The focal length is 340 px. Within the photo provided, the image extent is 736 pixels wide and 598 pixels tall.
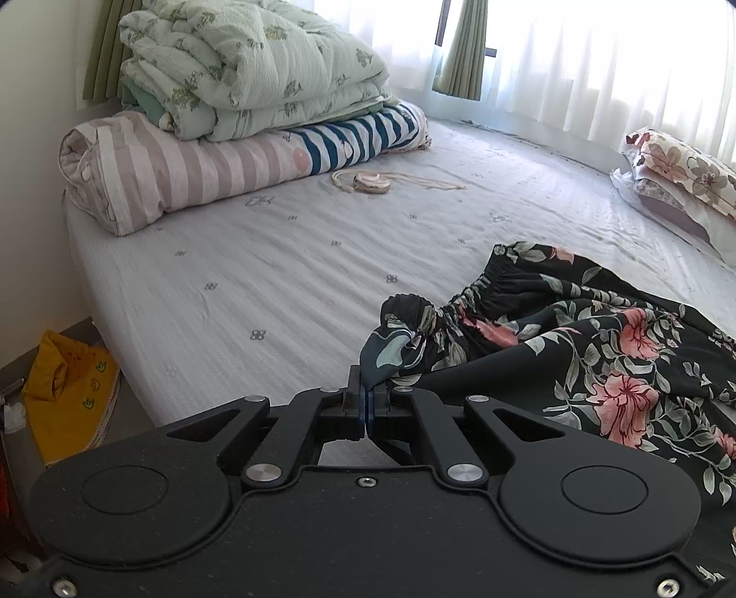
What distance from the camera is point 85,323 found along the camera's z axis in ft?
2.44

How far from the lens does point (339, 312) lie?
306mm

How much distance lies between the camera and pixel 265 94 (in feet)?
1.24

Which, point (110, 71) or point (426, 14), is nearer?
point (110, 71)

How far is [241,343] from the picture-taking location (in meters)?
0.26

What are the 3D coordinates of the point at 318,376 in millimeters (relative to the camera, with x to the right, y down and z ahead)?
(-37, 64, 244)

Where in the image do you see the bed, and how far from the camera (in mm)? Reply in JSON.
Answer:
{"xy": [276, 258], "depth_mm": 364}

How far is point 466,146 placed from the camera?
1.07 meters

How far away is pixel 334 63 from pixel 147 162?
0.34m

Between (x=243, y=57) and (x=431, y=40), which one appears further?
(x=431, y=40)

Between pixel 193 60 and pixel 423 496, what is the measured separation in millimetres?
530

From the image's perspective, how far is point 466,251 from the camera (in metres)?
0.43

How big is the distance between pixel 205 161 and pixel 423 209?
1.099 ft

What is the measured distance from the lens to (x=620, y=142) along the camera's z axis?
117.3cm

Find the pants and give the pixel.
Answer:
(598, 359)

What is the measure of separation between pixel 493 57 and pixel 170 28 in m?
1.57

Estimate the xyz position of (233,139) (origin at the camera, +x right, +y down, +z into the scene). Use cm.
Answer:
(-20.6, -22.8, 46.3)

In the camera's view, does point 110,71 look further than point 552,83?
No

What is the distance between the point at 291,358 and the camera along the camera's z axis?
256 millimetres
